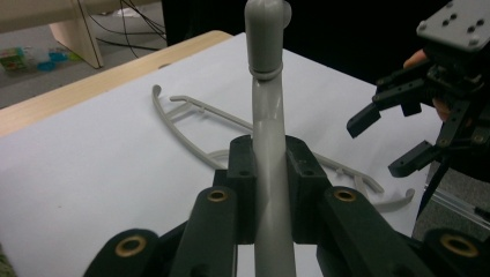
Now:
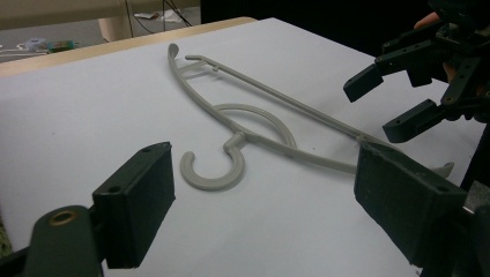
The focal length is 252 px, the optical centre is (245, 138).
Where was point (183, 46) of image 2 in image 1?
[163, 81]
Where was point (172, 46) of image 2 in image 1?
[155, 88]
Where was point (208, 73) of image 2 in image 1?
[194, 112]
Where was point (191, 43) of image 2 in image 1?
[170, 75]
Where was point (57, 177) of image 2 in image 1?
[77, 255]
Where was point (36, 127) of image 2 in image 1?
[40, 201]
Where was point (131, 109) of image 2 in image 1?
[129, 165]
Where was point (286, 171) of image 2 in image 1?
hidden
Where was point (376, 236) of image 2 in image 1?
hidden
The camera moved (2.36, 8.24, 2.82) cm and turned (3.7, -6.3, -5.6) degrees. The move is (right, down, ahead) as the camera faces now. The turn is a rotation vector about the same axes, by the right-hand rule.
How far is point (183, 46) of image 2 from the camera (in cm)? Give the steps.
Same point in image 1: (163, 81)
Lens distortion: small
Corrected for the turn = (163, 81) rotated by (-3.7, 6.3, 5.6) degrees = (198, 93)
Disparity in y = 93 − 46 = 47 px
Pixels from centre = 93 − 138 = -45 px
Depth = (focal length × move down − pixels from centre × move ahead) / disparity = (252 × 8.24 − (-45) × 2.82) / 47 = (2076.48 − (-126.9)) / 47 = 2203.38 / 47 = 46.9 cm
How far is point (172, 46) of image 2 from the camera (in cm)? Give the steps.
Same point in image 1: (155, 88)
Lens distortion: small
Corrected for the turn = (155, 88) rotated by (-3.7, 6.3, 5.6) degrees = (190, 99)
Disparity in y = 99 − 46 = 53 px
Pixels from centre = 99 − 138 = -39 px
Depth = (focal length × move down − pixels from centre × move ahead) / disparity = (252 × 8.24 − (-39) × 2.82) / 53 = (2076.48 − (-109.98)) / 53 = 2186.46 / 53 = 41.3 cm
